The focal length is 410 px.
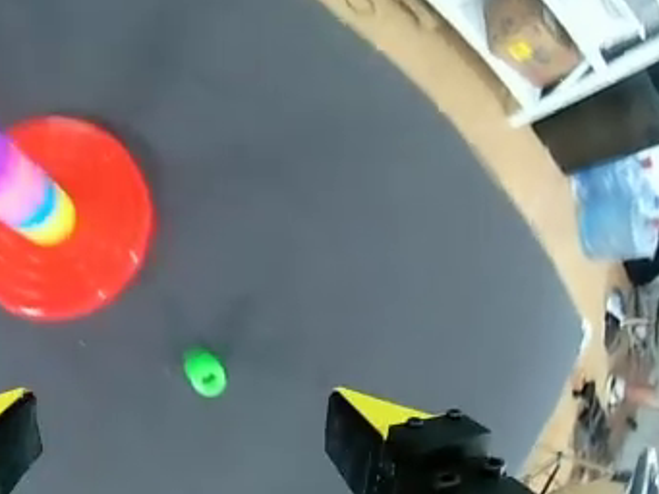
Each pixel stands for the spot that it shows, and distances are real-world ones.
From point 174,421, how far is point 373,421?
276mm

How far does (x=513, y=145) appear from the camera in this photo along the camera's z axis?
5.027ft

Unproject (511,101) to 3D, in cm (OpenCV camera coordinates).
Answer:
(82.6, -60.1, 156.9)

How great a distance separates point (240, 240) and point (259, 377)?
4.77 inches

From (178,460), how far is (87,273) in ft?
0.598

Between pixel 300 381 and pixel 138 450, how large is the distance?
0.157 m

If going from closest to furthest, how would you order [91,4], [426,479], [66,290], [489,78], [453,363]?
[426,479] < [66,290] < [91,4] < [453,363] < [489,78]

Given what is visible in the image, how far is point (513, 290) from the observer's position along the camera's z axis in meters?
0.481

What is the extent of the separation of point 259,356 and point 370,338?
0.360 ft

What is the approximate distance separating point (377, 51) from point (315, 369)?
34.8 centimetres

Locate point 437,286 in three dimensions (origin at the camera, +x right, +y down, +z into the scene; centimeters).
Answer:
(11.8, 4.1, 42.8)

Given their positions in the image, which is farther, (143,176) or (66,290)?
(143,176)

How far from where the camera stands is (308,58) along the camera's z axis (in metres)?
0.395

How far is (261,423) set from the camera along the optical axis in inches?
13.32

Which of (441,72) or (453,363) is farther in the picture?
(441,72)

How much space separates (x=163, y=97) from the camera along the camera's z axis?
1.084 feet

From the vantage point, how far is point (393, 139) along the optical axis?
1.390 ft

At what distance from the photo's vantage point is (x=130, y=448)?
0.288 metres

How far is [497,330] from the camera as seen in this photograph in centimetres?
46.4

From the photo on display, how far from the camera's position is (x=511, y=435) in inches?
18.65

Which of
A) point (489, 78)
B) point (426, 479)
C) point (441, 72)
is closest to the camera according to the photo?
point (426, 479)

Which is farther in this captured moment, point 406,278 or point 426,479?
point 406,278

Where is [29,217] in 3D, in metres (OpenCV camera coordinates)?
(-0.182, -0.020, 0.202)
